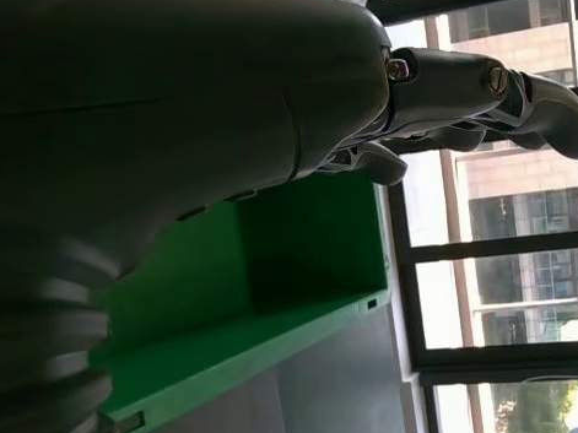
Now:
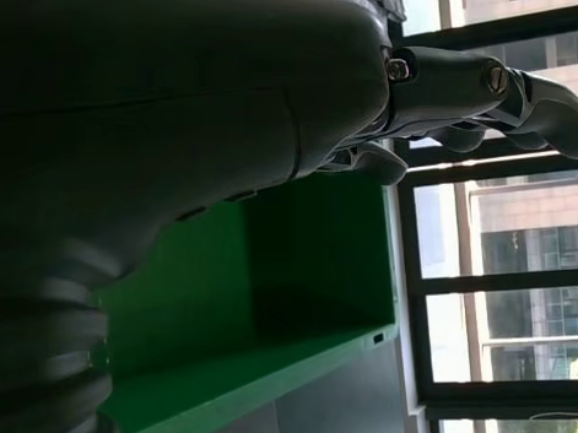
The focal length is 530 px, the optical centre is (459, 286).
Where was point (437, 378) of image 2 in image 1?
[430, 344]
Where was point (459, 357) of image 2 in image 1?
[451, 323]
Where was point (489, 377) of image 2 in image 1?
[480, 342]
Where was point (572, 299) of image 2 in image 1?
[561, 263]
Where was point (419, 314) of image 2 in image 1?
[409, 283]
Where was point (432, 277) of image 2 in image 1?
[421, 246]
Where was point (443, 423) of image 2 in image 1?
[437, 389]
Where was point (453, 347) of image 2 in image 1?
[444, 314]
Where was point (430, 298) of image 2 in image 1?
[419, 266]
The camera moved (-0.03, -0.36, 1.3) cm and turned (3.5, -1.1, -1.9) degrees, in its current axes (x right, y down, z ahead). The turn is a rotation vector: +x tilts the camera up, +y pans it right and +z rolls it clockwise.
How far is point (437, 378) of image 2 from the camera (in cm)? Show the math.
Match in image 1: (430, 344)
Lens distortion: small
Without the rotation = (430, 344) rotated by (-3.5, 1.1, 1.9) degrees = (438, 376)
Parallax in y = 376 - 378 = -2 px, too small to triangulate
Depth by eye ≈ 272.1 cm
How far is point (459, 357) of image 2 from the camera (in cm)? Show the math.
Match in image 1: (451, 323)
Lens distortion: small
Without the rotation = (451, 323) rotated by (-3.5, 1.1, 1.9) degrees = (459, 356)
Parallax in y = 356 - 357 = -1 px, too small to triangulate
Depth by eye ≈ 268.5 cm
